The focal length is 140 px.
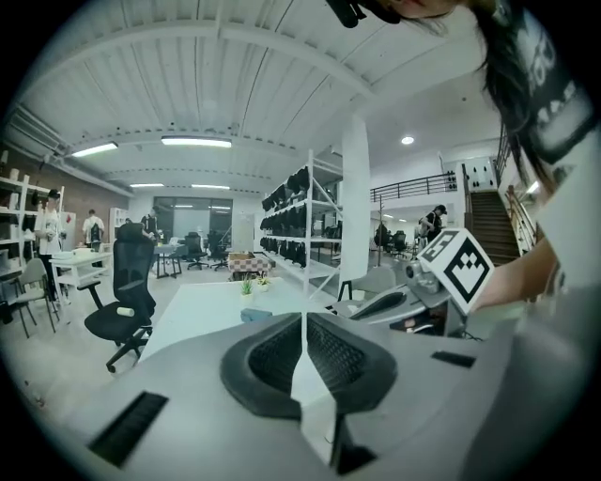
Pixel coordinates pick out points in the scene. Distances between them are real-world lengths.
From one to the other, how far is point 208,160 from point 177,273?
118.55 inches

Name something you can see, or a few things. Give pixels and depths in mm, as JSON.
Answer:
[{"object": "stapler", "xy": [254, 315], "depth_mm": 422}]

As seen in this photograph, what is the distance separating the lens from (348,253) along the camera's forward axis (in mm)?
1575

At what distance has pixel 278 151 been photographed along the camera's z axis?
260.4 cm

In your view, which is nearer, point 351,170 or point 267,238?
point 351,170

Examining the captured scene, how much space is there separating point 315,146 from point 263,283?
9.772ft

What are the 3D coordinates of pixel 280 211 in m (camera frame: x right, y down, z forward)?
(-0.324, -0.450, 2.134)

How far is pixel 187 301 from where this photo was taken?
511 millimetres

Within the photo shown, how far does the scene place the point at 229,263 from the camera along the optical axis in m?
2.010

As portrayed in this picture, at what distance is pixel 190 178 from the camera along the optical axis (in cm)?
391.0

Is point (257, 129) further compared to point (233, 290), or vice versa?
point (257, 129)

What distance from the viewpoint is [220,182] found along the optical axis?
4.503m

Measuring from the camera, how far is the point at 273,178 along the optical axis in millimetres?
4520

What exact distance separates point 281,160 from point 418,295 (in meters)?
3.852

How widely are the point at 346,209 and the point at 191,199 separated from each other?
5.658m

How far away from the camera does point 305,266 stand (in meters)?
1.492

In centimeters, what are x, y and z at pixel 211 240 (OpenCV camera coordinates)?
(-273.3, -0.3, 389.9)

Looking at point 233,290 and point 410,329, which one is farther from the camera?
point 233,290
